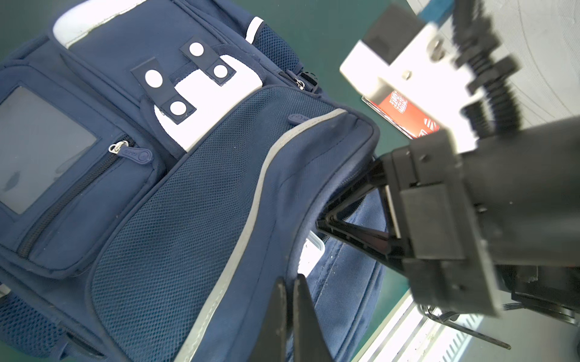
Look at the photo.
camera range to the point at (313, 69): 344 mm.
the point at (313, 69) to the point at (47, 214) dist: 357 mm.
the point at (287, 326) z distance from camera: 80 mm.
lens-to-point at (86, 169) distance: 174 mm.
the point at (278, 269) to the point at (114, 248) dist: 135 mm.
